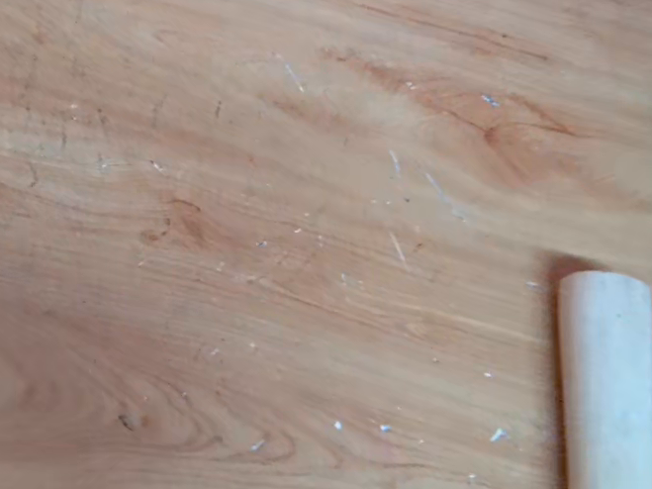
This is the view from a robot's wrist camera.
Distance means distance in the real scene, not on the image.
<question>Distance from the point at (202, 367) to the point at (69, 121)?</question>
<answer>0.123 m</answer>
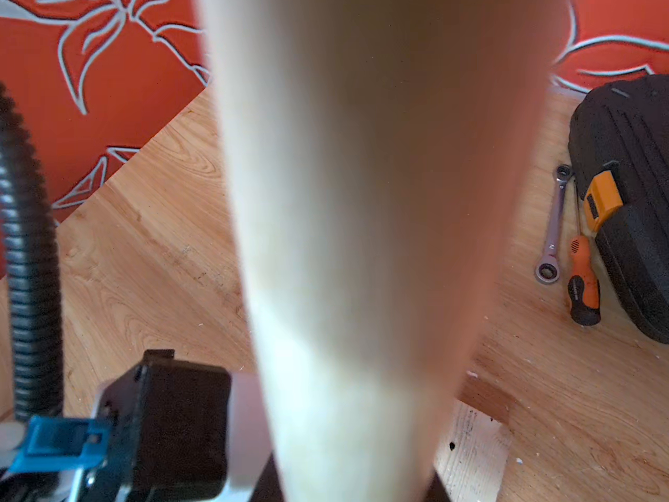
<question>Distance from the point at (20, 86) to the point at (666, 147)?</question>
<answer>0.752 m</answer>
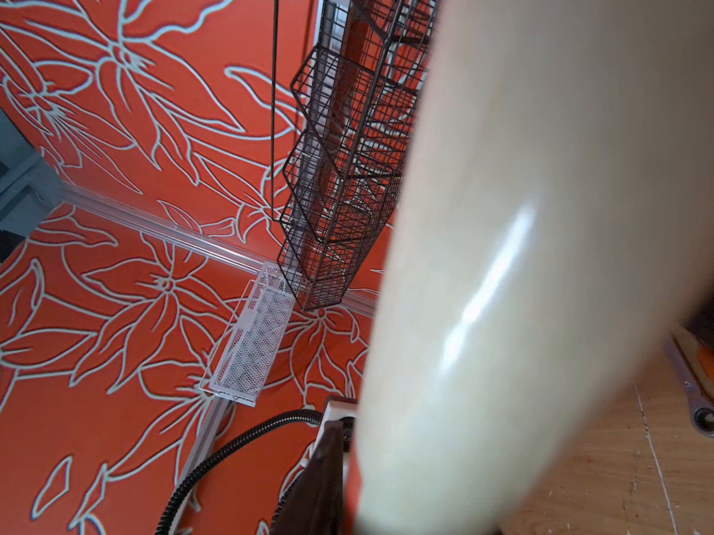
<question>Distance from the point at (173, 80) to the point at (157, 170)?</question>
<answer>0.229 m</answer>
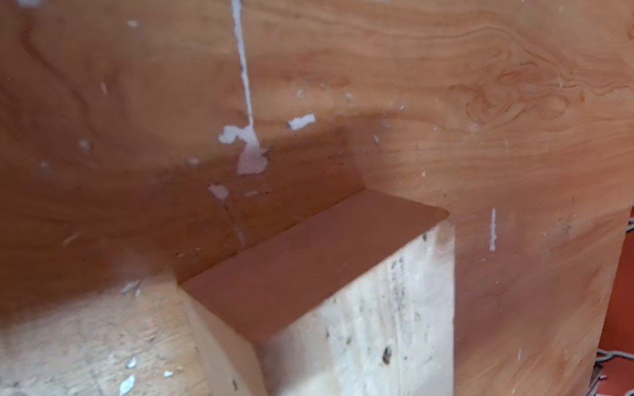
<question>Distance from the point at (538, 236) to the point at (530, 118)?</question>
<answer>0.093 m</answer>
